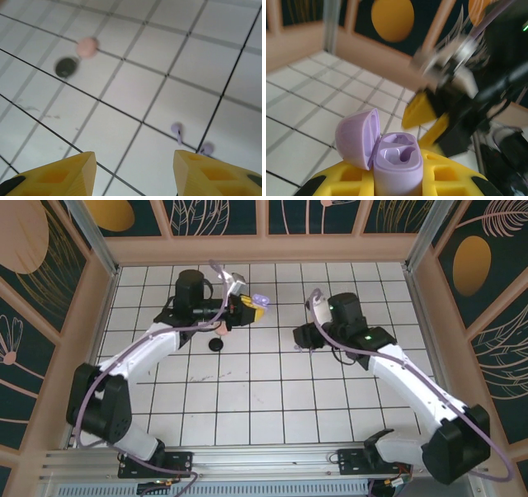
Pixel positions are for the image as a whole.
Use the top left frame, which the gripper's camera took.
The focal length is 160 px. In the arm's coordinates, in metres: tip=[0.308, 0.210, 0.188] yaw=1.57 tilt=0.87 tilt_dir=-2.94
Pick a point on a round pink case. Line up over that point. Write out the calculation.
Round pink case: pixel (87, 47)
Spot straight below the gripper: (160, 161)
Offset right in the picture ≈ -0.138 m
Offset up in the picture ≈ 0.237 m
Picture right, in the arm's axes = (cos(yaw), sin(yaw)) = (cos(1.57), sin(1.57)) = (0.001, 1.000)
Picture up, in the arm's axes = (-sin(yaw), cos(yaw)) = (-1.000, 0.001)
Move = offset right × picture right + offset up × picture up = -0.138 × (0.001, 1.000) + 0.237 × (-1.000, 0.001) = (-0.237, -0.138) m
Target = tip + move = (0.308, 0.210) + (-0.237, -0.138) = (0.071, 0.072) m
Length of the move = √((-0.237)² + (-0.138)²) = 0.274 m
Already lined up (within 0.02 m)? 0.274 ≥ 0.02, so no
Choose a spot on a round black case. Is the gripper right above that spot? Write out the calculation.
Round black case: pixel (66, 67)
Spot straight below the gripper: (160, 161)
Offset right in the picture ≈ -0.184 m
Offset up in the picture ≈ 0.194 m
Picture right, in the arm's axes = (cos(yaw), sin(yaw)) = (cos(1.57), sin(1.57)) = (0.001, 1.000)
Picture up, in the arm's axes = (-sin(yaw), cos(yaw)) = (-1.000, 0.001)
Move = offset right × picture right + offset up × picture up = -0.184 × (0.001, 1.000) + 0.194 × (-1.000, 0.001) = (-0.194, -0.184) m
Target = tip + move = (0.308, 0.210) + (-0.194, -0.184) = (0.114, 0.026) m
Length of the move = √((-0.194)² + (-0.184)²) = 0.267 m
Lined up (within 0.02 m)? 0.267 ≥ 0.02, so no
